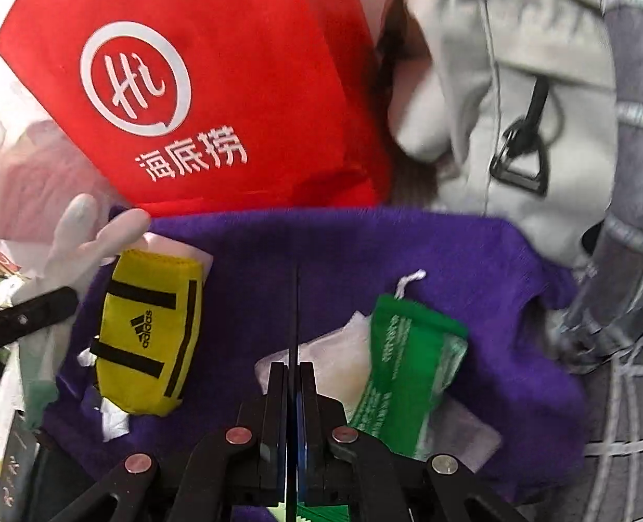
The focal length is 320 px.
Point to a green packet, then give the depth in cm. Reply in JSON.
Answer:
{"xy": [410, 368], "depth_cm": 13.9}

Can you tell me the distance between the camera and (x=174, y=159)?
0.20 m

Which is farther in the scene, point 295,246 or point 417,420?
point 295,246

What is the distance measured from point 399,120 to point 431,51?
53 mm

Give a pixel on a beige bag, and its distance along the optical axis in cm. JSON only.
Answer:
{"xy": [493, 92], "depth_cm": 13.0}

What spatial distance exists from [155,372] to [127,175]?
0.16 metres

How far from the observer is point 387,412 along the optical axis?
0.12 meters

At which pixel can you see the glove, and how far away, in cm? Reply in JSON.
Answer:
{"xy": [87, 238], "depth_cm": 14.3}

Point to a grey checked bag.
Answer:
(639, 300)

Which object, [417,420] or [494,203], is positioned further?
[494,203]

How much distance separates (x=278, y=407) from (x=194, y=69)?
16.2 centimetres

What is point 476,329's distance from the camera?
14.5 cm

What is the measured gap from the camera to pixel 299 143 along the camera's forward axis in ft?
0.56

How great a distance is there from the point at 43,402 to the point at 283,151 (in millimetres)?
208

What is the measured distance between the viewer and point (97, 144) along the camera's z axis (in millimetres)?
195

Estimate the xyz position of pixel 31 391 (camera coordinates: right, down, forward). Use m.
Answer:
(-0.166, 0.072, 0.117)

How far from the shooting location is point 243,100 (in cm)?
15.2

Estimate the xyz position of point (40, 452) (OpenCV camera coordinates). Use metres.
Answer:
(-0.187, 0.125, 0.122)

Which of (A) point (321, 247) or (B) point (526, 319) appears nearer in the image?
(B) point (526, 319)

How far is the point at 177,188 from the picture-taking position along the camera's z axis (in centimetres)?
22.3

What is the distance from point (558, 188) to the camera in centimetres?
12.8

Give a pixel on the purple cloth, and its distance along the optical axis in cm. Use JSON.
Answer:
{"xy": [337, 259], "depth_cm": 20.2}

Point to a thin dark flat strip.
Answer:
(296, 300)
